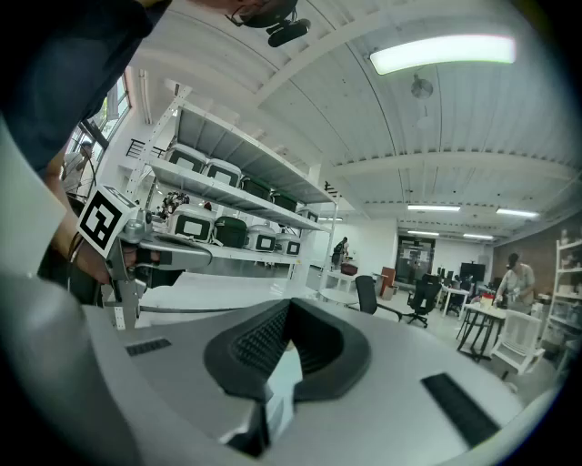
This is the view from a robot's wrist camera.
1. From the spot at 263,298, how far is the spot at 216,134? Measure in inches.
Looks like 57.8in.
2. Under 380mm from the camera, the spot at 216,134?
No
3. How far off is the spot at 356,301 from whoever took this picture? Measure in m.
I'd say 1.380m.
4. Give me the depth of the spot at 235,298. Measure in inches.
It's about 41.0in away.
